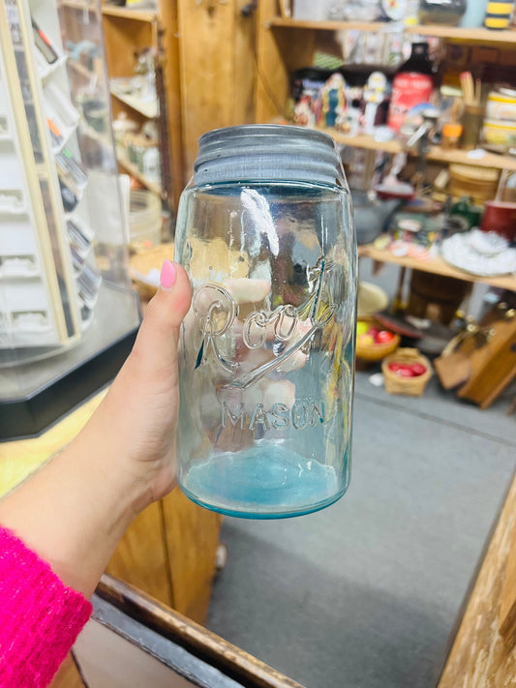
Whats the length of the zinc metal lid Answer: 7.9 centimeters.
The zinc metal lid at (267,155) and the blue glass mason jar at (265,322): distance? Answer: 10.5 centimeters.
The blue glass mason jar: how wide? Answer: 10.5 centimeters.
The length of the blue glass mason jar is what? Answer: 24.4 centimeters.
